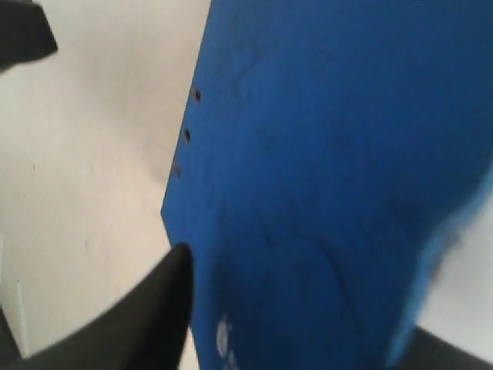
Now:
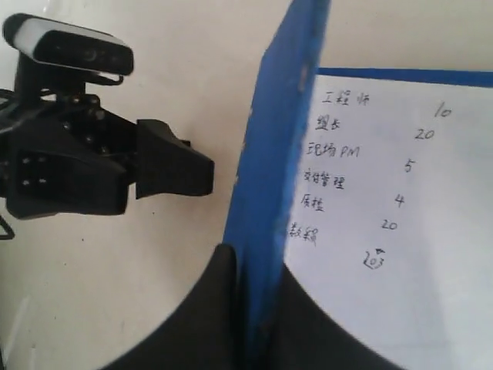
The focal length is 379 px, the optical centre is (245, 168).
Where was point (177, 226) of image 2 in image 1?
[116, 132]
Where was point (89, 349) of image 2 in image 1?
[63, 273]
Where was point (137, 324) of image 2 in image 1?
[99, 241]
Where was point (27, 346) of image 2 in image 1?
[12, 281]
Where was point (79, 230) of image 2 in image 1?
[29, 159]
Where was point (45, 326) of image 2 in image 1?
[22, 259]
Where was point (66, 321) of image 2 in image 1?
[38, 250]
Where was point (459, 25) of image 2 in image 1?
out of view
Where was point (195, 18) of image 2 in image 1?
out of view
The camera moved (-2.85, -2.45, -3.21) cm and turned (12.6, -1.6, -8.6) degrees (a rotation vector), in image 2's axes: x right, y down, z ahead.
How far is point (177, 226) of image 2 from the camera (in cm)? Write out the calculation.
Match in image 1: (116, 132)
Lens distortion: small
Without the rotation = (116, 132) rotated by (-12.6, 1.6, 8.6) degrees = (128, 197)
Shift in x = 128 - 177 = -49 px
Pixels from centre = 128 - 245 = -117 px
Depth = (focal length * move right - pixels from centre * move ahead) / shift = (379 * (-2.85) - (-117) * (-3.21)) / (-49) = (-1080.15 - 375.57) / (-49) = -1455.72 / (-49) = 29.7 cm
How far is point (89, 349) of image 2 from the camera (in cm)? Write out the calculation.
Match in image 1: (63, 273)
Lens distortion: small
Without the rotation = (63, 273) rotated by (-12.6, 1.6, 8.6) degrees = (41, 337)
Shift in x = 41 - 89 = -48 px
Pixels from centre = 41 - 245 = -204 px
Depth = (focal length * move right - pixels from centre * move ahead) / shift = (379 * (-2.85) - (-204) * (-3.21)) / (-48) = (-1080.15 - 654.84) / (-48) = -1734.99 / (-48) = 36.1 cm
